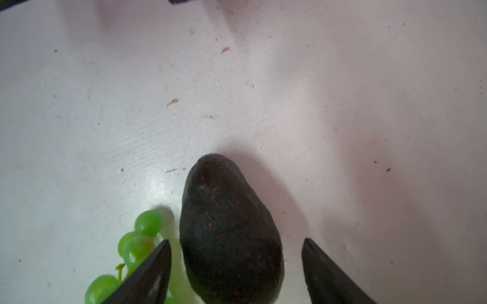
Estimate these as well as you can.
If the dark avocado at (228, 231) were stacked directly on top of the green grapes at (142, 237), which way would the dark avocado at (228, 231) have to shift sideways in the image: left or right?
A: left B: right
A

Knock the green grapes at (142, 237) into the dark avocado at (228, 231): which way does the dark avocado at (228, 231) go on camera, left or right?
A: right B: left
A

